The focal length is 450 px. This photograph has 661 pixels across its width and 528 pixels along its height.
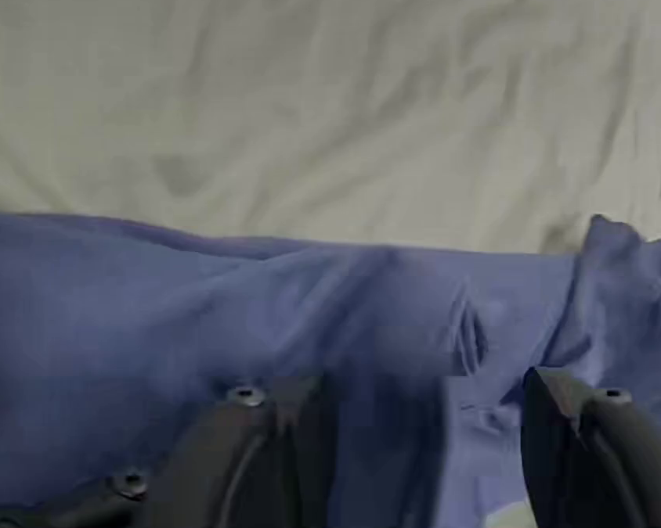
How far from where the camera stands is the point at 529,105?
24.9 cm

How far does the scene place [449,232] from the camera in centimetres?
20.3

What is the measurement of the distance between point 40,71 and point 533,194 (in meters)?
0.25

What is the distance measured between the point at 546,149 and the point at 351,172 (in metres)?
0.15

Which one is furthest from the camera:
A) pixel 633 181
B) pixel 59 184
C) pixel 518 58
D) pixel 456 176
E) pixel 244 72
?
pixel 633 181

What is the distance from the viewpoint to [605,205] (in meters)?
0.27

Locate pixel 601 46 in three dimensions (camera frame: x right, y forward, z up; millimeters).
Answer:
(242, 315, 192)

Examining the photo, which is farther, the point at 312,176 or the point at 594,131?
the point at 594,131

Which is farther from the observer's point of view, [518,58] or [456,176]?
[518,58]

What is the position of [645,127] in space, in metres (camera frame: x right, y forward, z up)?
(0.289, 0.326, 0.119)

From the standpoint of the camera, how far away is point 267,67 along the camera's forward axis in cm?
17.2

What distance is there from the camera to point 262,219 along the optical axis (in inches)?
6.49

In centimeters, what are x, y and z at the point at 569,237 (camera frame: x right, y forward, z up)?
(14.7, 24.8, 1.3)

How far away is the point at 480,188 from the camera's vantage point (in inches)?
8.58

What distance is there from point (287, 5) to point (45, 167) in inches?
4.88

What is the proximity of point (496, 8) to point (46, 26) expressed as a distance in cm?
26.6

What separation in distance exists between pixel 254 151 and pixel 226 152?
0.01 meters

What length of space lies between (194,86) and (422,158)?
109 millimetres

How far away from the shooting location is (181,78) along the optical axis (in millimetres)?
155

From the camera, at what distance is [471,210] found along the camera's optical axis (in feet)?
0.70

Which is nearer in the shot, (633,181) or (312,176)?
(312,176)

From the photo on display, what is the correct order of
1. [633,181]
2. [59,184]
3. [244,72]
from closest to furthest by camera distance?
[59,184], [244,72], [633,181]

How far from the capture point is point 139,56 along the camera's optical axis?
0.15 m
